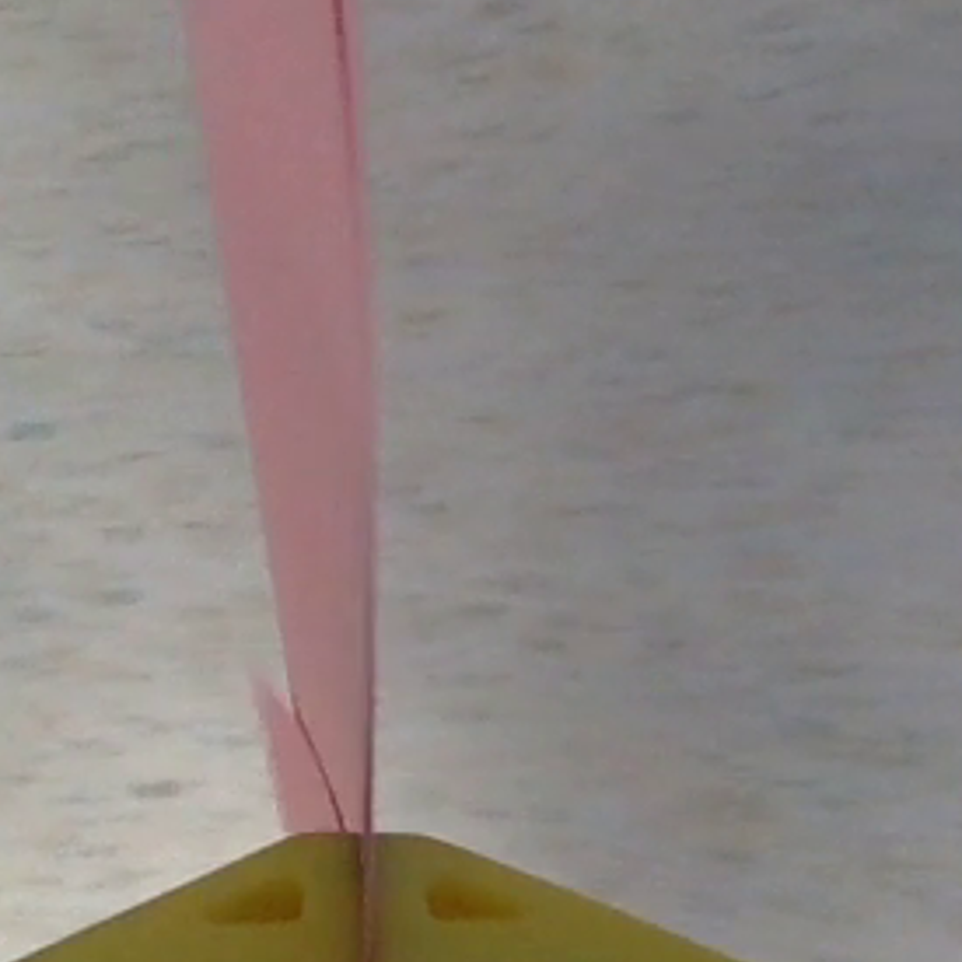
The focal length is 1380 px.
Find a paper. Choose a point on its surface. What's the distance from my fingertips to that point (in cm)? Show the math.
Where the fingertips would meet: at (368, 907), depth: about 9.3 cm
Paper: at (278, 71), depth: about 27.9 cm
Ahead = object depth - fingertip depth = 27.9 - 9.3 = 18.6 cm
Right of the fingertips: about -1.6 cm
Down from the fingertips: about -10.1 cm
Distance = sqrt(ahead^2 + right^2 + down^2) = sqrt(18.6^2 + (-1.6)^2 + (-10.1)^2) = 21.2 cm
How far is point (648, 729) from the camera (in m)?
0.233
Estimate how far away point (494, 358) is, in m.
0.250
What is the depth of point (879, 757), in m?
0.222
